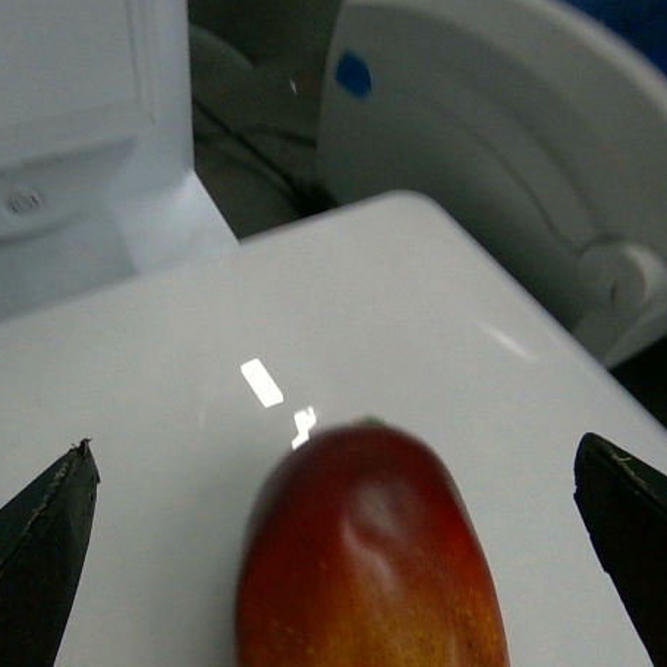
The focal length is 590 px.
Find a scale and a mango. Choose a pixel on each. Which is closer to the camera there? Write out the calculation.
Scale: pixel (166, 376), depth ≈ 23.3 cm
Mango: pixel (373, 565), depth ≈ 12.9 cm
Depths: 12.9 < 23.3
Closer to the camera: mango
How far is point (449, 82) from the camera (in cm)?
28.3
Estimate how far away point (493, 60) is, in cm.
26.0
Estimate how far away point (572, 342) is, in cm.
24.8
